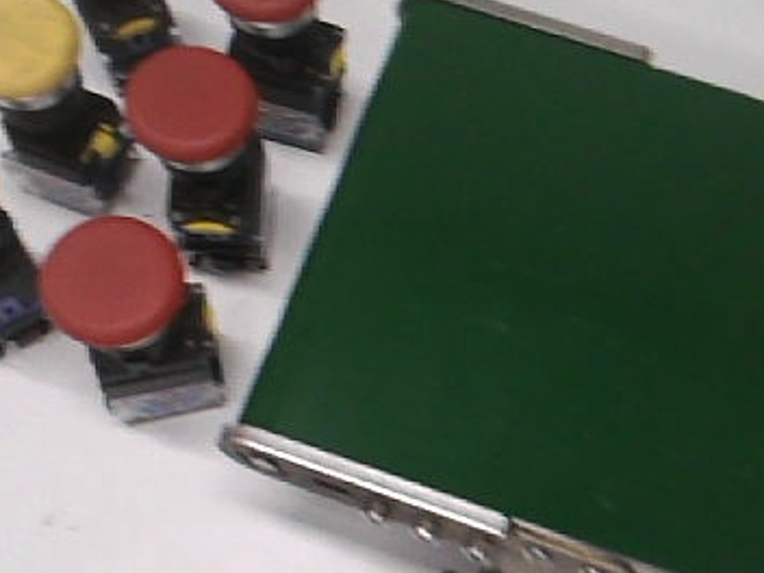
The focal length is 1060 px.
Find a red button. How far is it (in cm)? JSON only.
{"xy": [111, 283], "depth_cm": 28.6}
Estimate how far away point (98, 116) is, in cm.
34.5
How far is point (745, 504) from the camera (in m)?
0.282
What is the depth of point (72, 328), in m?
0.283
